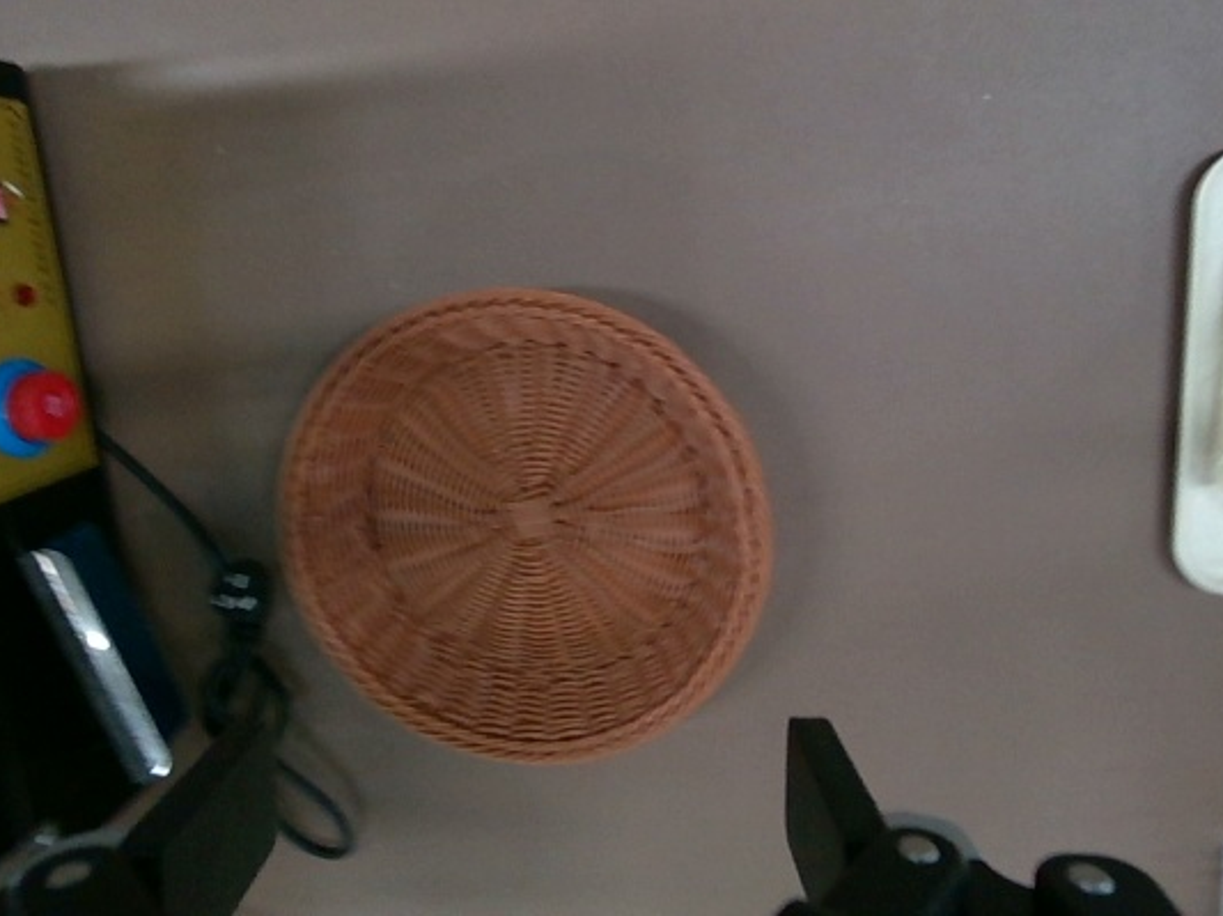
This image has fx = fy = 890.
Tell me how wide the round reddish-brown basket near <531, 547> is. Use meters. 0.294 m.
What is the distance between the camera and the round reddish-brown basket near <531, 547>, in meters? 0.569 m.
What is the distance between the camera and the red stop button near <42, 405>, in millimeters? 529 mm.
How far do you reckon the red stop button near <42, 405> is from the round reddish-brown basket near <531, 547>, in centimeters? 30.4 cm.
